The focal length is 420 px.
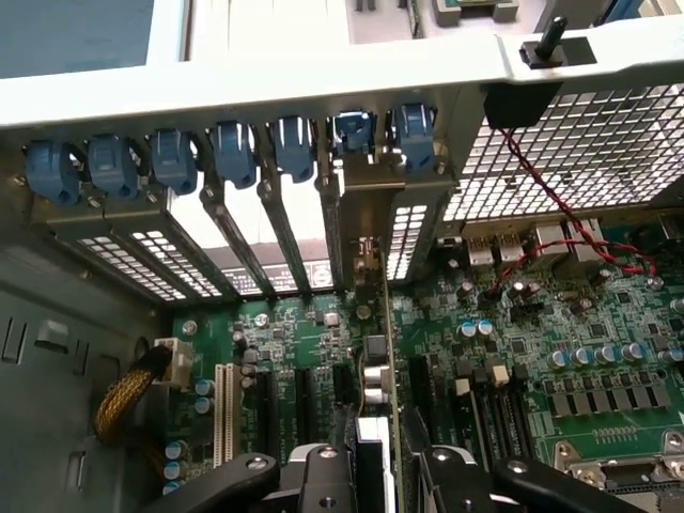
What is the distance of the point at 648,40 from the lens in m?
0.112

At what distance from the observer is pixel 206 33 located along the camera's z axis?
345 mm

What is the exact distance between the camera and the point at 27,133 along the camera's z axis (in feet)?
0.423

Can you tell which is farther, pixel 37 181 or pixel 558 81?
pixel 37 181

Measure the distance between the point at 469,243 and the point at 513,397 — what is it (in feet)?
0.276

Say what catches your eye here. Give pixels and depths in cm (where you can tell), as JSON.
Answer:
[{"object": "green motherboard", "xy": [533, 353], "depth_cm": 22.9}, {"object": "gpu", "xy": [391, 353]}]

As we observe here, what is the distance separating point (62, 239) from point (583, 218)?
0.248 metres

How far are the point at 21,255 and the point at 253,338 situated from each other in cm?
12.0

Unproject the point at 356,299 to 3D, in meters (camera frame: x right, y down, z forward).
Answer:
(0.009, 0.022, 0.243)

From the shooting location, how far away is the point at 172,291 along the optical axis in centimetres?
21.9

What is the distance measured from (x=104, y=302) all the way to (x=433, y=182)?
0.152 m

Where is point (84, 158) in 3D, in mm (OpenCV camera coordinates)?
(-88, -35, 142)

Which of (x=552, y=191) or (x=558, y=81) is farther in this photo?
(x=552, y=191)

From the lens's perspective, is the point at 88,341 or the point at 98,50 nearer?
the point at 88,341

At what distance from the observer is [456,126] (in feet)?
0.485

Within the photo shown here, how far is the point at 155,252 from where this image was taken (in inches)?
6.89

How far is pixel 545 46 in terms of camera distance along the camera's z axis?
0.359 ft

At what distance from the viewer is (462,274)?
0.246 m
